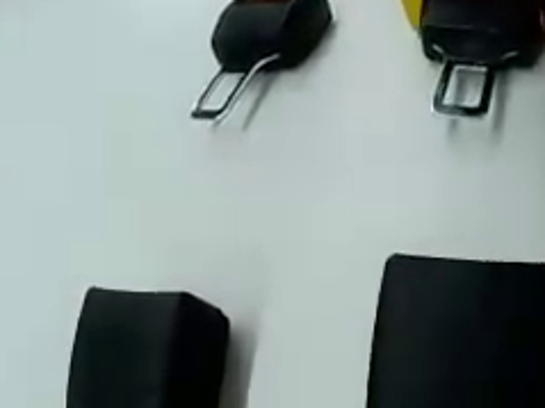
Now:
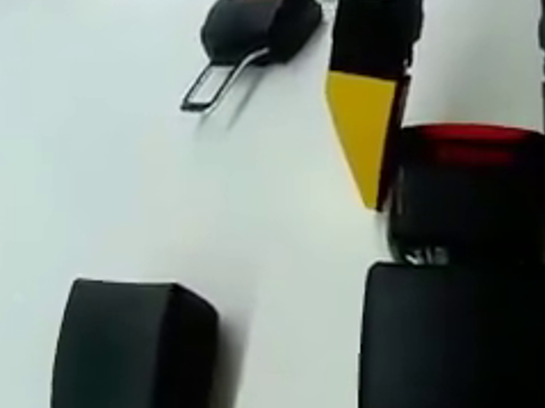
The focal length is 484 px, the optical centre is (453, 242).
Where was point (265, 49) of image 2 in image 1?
[275, 54]
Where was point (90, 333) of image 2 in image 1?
[103, 340]
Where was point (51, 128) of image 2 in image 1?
[66, 136]
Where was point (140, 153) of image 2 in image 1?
[153, 160]
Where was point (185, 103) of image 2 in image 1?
[197, 110]
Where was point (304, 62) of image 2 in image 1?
[314, 65]
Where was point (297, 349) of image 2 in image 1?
[306, 354]
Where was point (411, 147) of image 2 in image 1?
moved
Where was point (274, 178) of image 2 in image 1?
[284, 184]
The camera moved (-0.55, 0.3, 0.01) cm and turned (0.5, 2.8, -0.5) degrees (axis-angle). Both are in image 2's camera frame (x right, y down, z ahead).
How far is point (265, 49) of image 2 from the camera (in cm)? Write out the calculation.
Match in image 1: (275, 54)
Lens distortion: too large to triangulate
Estimated depth ≈ 20.0 cm
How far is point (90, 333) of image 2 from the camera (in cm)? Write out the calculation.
Match in image 1: (103, 340)
Lens distortion: too large to triangulate
Estimated depth ≈ 11.5 cm
